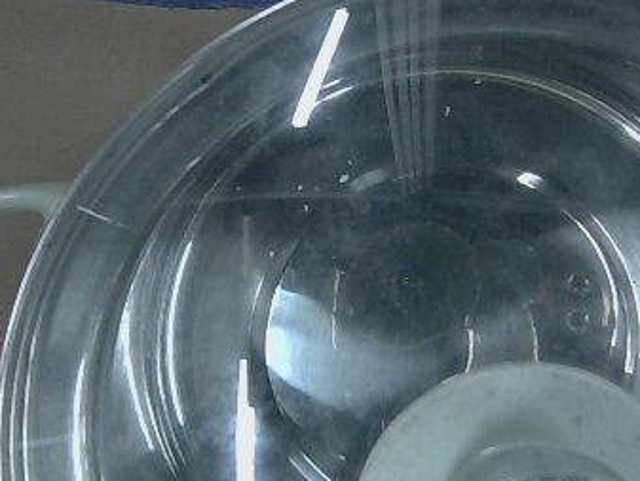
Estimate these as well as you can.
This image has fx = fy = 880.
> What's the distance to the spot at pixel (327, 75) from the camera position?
21.0 cm
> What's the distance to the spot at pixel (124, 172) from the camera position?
20.7 cm
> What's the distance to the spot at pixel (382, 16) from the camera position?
20.2 cm
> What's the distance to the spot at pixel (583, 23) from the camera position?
20.6 cm
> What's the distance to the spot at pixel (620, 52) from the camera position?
21.1 cm
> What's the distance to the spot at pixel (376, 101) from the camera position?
21.9 cm
